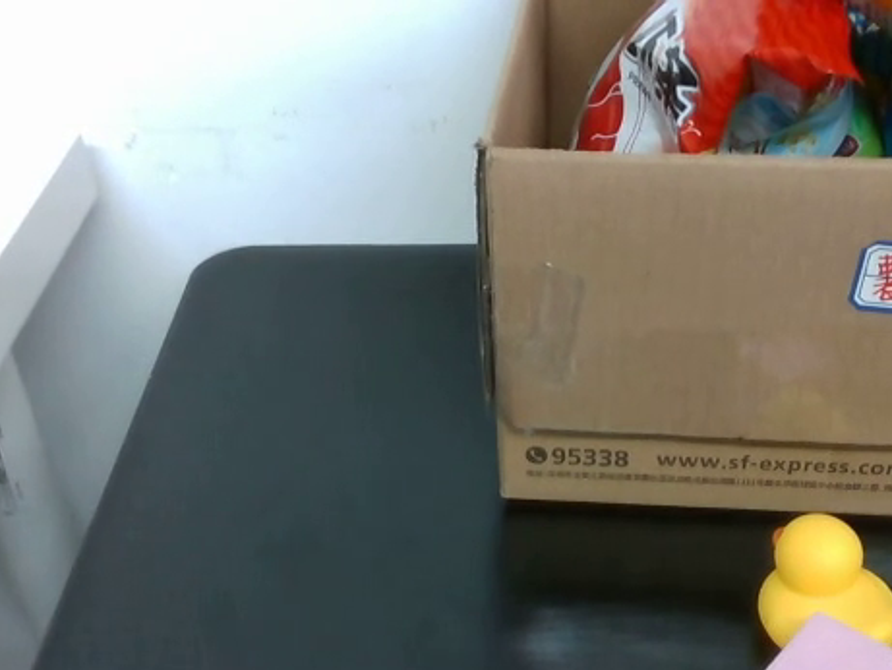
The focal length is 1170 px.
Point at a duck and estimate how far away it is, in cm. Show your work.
Pixel: (821, 576)
Opposite edges: (765, 579), (881, 579)
Span in the image = 881 - 765 = 116 px
Actual span ≈ 4.1 cm
Distance from the camera = focal length · actual span / span in the image = 1170 · 4.1 / 116 = 41.4 cm
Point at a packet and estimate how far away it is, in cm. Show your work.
Pixel: (666, 88)
Opposite edges: (596, 76), (856, 76)
Span in the image = 856 - 596 = 260 px
Actual span ≈ 10.0 cm
Distance from the camera = focal length · actual span / span in the image = 1170 · 10.0 / 260 = 45.0 cm
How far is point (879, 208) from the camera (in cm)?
38.1
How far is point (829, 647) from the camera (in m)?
0.379
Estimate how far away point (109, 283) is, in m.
0.682
